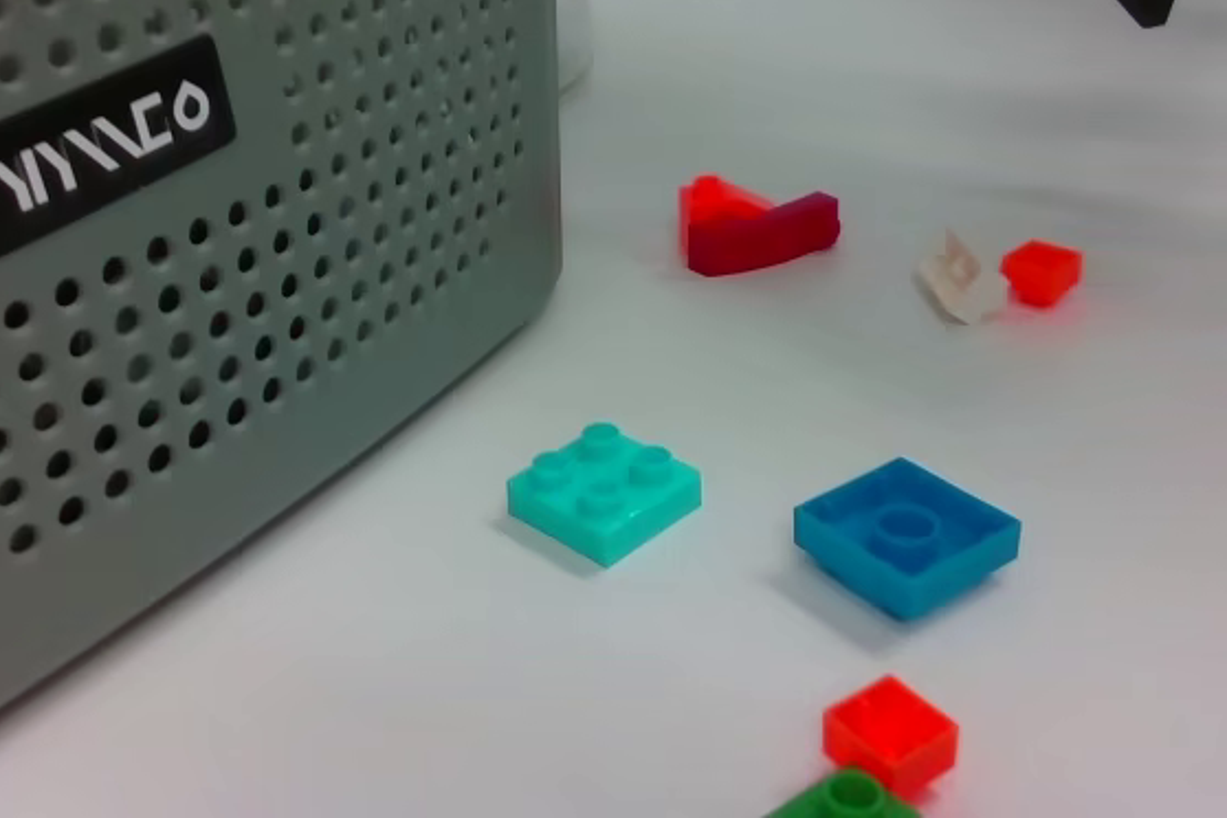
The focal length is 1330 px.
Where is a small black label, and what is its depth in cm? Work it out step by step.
Position in the image: (36, 170)
Edges: (75, 92), (120, 199)
Apparent size = √((120 - 75)² + (199 - 92)²) = 116 px
True size ≈ 2.1 cm
Depth = focal length · true size / apparent size = 1330 · 2.1 / 116 = 24.1 cm
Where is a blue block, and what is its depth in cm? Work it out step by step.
Position in the image: (898, 533)
Edges: (829, 493), (978, 582)
Apparent size = √((978 - 829)² + (582 - 493)²) = 174 px
True size ≈ 3.3 cm
Depth = focal length · true size / apparent size = 1330 · 3.3 / 174 = 25.2 cm
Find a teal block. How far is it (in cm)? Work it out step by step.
Position in the image: (603, 493)
Edges: (544, 531), (665, 451)
Apparent size = √((665 - 544)² + (531 - 451)²) = 145 px
True size ≈ 3.3 cm
Depth = focal length · true size / apparent size = 1330 · 3.3 / 145 = 30.3 cm
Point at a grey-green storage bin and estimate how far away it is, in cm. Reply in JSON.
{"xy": [188, 75], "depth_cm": 25.2}
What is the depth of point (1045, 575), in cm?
27.3
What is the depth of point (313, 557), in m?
0.298
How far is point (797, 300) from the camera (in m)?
0.392
